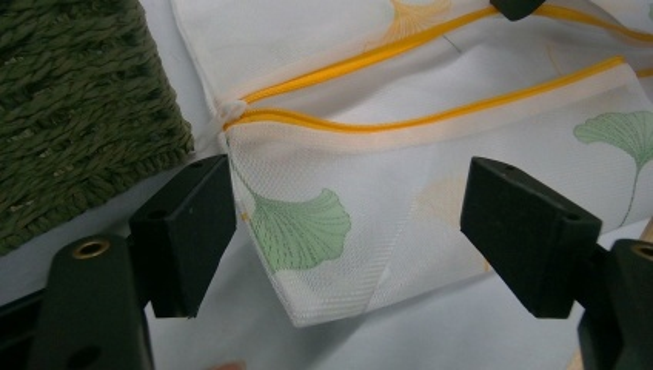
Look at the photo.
**Question:** From where the camera sits, does the spot at pixel (433, 252) lie nearer than the leaf-printed cloth at (431, 154)? Reply YES or NO.
**Answer:** YES

**Question:** Can you tell me whether the spot at pixel (604, 252) or the spot at pixel (504, 131) is closer to the camera?
**Answer:** The spot at pixel (604, 252)

**Question:** whats closer to the camera the spot at pixel (613, 50) or the spot at pixel (93, 76)
**Answer:** The spot at pixel (93, 76)

**Question:** How far away from the viewer does the spot at pixel (612, 338) sit?
**Answer:** 6.2 centimetres

**Question:** The spot at pixel (612, 338) to the leaf-printed cloth at (431, 154), how far?
**Answer:** 10.6 centimetres

**Question:** Find the distance between the spot at pixel (281, 74) and the camera.
**Answer:** 17.2 centimetres

